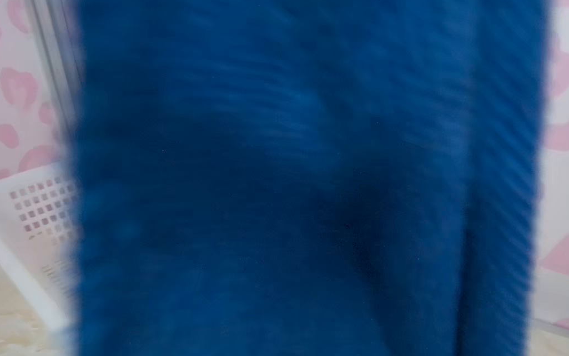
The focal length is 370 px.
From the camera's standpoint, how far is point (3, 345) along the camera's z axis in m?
0.362

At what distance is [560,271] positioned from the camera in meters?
0.398

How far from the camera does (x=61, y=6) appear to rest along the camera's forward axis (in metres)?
0.574

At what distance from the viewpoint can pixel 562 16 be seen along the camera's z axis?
0.336 metres

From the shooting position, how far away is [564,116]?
0.357m

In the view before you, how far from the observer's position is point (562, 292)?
0.403m

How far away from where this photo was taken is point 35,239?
18.47 inches

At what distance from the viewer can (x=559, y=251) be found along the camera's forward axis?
15.44 inches

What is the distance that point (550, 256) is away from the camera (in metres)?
0.398

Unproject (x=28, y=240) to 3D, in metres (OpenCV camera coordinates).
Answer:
(-0.325, 0.076, 0.464)
